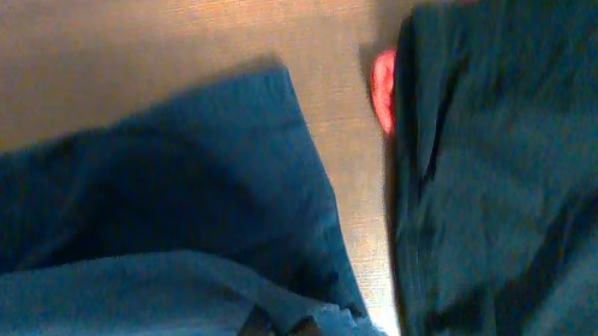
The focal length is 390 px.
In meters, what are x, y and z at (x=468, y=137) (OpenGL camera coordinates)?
(0.123, 0.022, -0.289)

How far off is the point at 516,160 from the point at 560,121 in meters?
0.038

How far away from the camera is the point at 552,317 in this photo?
0.283m

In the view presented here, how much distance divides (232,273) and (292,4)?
21.9cm

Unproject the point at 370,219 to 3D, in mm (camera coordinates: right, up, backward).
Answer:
(58, -42, -324)

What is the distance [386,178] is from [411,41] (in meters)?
0.107

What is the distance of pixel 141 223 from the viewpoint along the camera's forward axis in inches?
12.31

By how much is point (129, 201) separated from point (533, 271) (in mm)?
319

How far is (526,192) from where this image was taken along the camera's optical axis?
0.294m

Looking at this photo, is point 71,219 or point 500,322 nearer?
point 500,322

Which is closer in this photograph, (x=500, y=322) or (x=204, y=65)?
(x=500, y=322)

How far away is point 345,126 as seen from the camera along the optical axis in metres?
0.324

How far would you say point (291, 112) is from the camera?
0.321 m

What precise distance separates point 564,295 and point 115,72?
1.283 ft

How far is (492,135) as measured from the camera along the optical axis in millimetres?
289

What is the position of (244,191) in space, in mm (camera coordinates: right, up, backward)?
(-44, -19, -312)

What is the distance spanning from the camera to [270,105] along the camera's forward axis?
31.9 cm

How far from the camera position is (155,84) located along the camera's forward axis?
326mm

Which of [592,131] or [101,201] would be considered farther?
[101,201]

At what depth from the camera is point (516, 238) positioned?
29.7 cm

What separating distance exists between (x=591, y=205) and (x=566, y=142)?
0.165 ft
